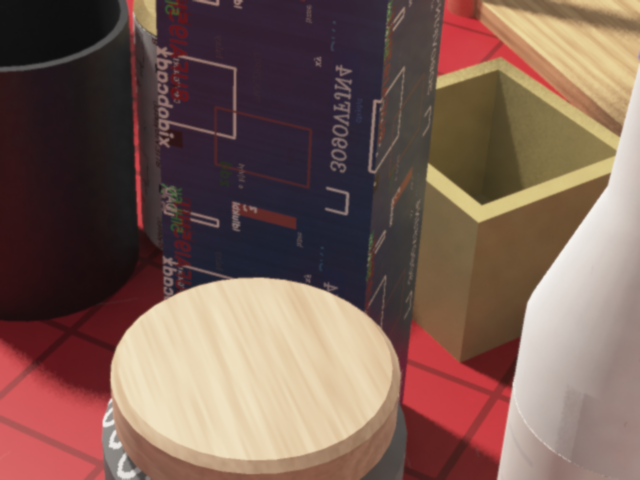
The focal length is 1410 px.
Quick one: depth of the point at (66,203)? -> 53.1 centimeters or so.
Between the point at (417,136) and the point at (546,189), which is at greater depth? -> The point at (546,189) sits farther back.
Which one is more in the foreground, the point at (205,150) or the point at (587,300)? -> The point at (587,300) is nearer the lens.
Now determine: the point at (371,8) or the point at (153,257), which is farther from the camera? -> I think the point at (153,257).
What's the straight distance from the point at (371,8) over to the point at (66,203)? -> About 20.0 centimeters, straight-line.
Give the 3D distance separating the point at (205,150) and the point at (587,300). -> Close to 13.5 centimeters.
